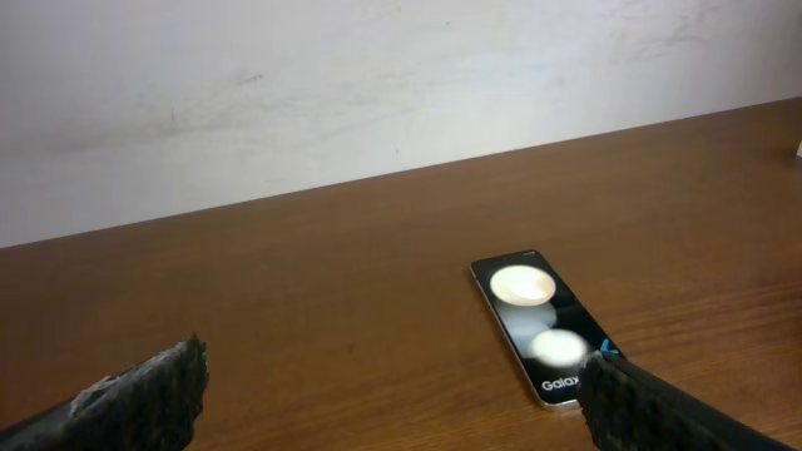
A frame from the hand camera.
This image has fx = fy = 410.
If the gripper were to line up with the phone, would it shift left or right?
right
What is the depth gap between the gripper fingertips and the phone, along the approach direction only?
17.2 centimetres
